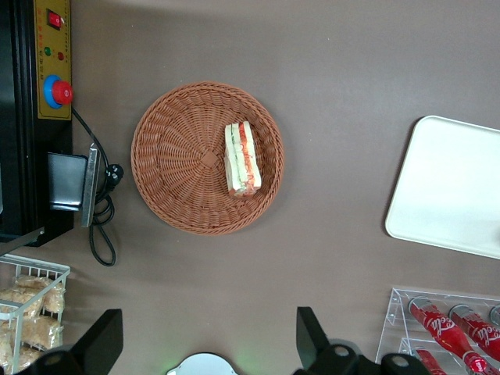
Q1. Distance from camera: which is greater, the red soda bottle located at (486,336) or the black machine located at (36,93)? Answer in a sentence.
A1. Seen from the camera, of the red soda bottle located at (486,336) and the black machine located at (36,93) the further one is the red soda bottle.

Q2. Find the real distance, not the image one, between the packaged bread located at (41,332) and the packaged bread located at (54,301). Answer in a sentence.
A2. The real-world distance between the packaged bread located at (41,332) and the packaged bread located at (54,301) is approximately 7.1cm.

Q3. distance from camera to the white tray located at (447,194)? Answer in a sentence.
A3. Relative to the camera, the white tray located at (447,194) sits at a depth of 63.9cm.

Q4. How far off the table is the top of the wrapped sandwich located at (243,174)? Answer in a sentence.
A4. Measured up from the table, the highest point of the wrapped sandwich located at (243,174) is at 12.8cm.

